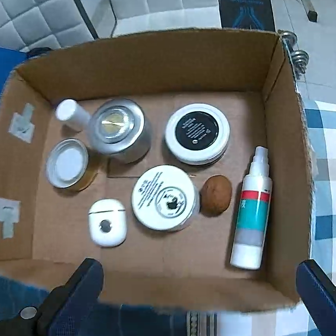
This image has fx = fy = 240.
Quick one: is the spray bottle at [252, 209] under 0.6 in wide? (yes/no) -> No
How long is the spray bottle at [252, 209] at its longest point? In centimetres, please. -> About 13.0 cm
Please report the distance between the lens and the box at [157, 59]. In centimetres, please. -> About 24.2 cm
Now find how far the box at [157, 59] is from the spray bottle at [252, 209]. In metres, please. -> About 0.194 m
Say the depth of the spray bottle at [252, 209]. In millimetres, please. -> About 238 mm
